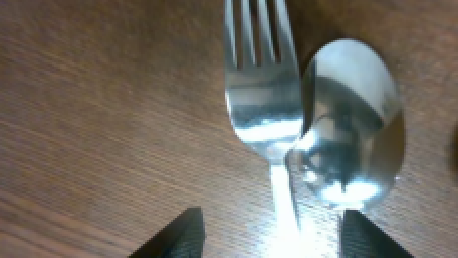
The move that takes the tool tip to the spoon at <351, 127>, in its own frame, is 1.2in right, 0.9in up and 1.0in forward.
